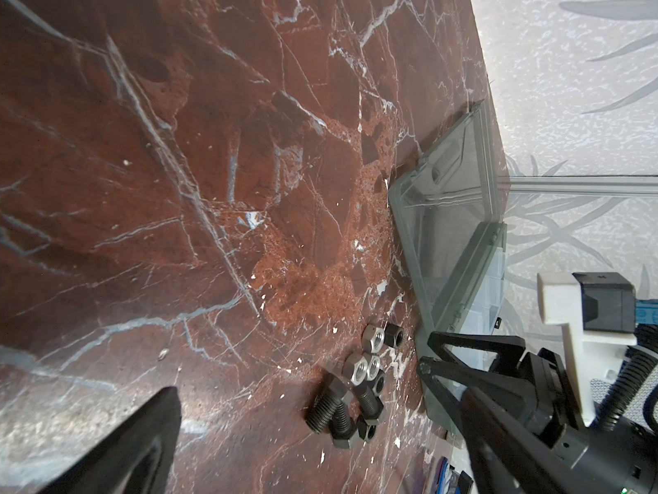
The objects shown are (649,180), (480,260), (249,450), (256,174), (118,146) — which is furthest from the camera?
(649,180)

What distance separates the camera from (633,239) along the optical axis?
0.647 meters

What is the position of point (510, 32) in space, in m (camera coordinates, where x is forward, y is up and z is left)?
(0.427, 0.308, -0.278)

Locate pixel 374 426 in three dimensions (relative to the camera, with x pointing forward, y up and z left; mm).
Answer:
(296, -178, -48)

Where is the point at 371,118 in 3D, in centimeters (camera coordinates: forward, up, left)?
(23.8, 10.3, -3.7)

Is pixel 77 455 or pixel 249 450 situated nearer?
pixel 77 455

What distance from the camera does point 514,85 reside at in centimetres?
51.3

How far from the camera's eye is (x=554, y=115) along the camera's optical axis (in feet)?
1.818

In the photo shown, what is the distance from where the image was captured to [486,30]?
42.8 centimetres

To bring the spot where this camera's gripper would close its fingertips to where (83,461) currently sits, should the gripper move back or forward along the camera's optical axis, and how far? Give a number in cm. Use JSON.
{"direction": "back", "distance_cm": 3.2}

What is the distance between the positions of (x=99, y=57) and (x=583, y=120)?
2.469ft

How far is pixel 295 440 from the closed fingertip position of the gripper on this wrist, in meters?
0.161

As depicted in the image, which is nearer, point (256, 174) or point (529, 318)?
point (256, 174)

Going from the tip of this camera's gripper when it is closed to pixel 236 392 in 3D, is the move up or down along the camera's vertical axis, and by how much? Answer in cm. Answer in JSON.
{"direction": "down", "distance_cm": 3.4}

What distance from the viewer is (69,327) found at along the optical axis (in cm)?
10.7

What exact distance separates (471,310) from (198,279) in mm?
369

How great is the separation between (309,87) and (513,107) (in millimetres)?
563

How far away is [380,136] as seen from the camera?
0.826ft

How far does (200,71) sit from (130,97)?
0.114ft

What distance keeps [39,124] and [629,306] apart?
1.002 feet

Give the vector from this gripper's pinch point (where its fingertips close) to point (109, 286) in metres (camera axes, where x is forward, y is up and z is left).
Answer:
(0.020, 0.035, 0.090)

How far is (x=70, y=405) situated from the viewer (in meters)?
0.110

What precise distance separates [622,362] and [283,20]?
0.289m

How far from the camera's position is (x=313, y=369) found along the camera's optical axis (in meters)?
0.227

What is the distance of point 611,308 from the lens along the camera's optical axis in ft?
0.584

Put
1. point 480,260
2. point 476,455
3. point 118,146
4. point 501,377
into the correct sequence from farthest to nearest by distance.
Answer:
point 480,260
point 501,377
point 118,146
point 476,455
